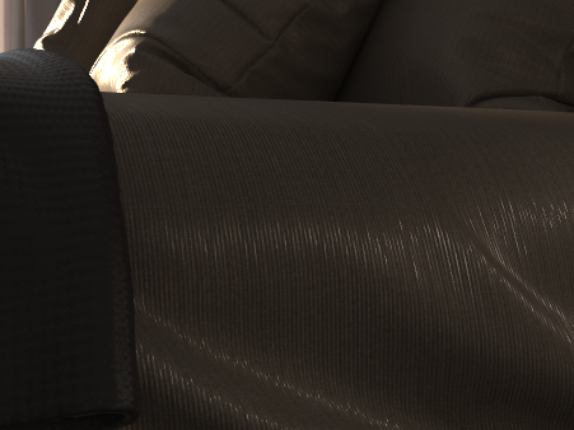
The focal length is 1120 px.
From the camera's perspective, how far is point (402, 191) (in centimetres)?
84

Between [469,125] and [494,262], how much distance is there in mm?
149

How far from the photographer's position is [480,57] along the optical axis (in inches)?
55.7

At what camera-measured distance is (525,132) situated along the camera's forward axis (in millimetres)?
958

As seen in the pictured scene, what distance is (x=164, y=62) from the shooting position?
1.48 metres

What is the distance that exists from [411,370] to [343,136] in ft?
0.60

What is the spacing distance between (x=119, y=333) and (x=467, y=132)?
384mm

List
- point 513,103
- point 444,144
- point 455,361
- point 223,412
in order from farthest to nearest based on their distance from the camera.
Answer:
point 513,103, point 444,144, point 455,361, point 223,412

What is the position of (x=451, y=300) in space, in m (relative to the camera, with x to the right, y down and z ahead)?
(0.12, 0.06, 0.82)

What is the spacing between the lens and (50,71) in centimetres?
79

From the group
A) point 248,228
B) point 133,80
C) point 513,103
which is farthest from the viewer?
point 133,80

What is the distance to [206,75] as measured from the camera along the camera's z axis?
58.8 inches

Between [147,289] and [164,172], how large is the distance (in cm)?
8

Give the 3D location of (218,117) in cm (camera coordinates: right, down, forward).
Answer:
(-5, -7, 84)

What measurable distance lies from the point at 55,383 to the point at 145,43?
91 cm

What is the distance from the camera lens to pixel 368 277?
31.7 inches

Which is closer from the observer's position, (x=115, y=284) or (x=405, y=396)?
(x=115, y=284)

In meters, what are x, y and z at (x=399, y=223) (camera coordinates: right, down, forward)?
(0.08, 0.01, 0.83)

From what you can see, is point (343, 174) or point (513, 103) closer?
point (343, 174)

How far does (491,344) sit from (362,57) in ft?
2.77

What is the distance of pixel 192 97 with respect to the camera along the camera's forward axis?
944 millimetres

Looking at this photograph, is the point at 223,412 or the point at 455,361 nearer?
the point at 223,412

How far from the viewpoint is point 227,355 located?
2.53 ft
